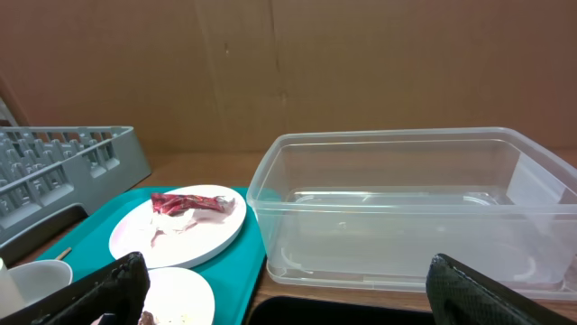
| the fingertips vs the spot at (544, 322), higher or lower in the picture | Higher. |
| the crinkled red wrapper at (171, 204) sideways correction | Left: 7.0 inches. |
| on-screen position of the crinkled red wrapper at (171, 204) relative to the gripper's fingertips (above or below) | Above. |
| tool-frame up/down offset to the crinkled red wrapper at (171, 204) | Down: 6.9 inches. |
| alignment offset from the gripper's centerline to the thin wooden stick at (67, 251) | Left: 12.0 inches, then down: 8.2 inches. |
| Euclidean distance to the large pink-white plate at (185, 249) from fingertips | 12.7 inches. |
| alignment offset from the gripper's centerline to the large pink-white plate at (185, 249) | Left: 5.2 inches, then down: 7.5 inches. |
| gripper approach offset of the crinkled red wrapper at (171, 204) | 12.1 inches. |
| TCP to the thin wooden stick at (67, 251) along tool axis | 9.5 inches. |
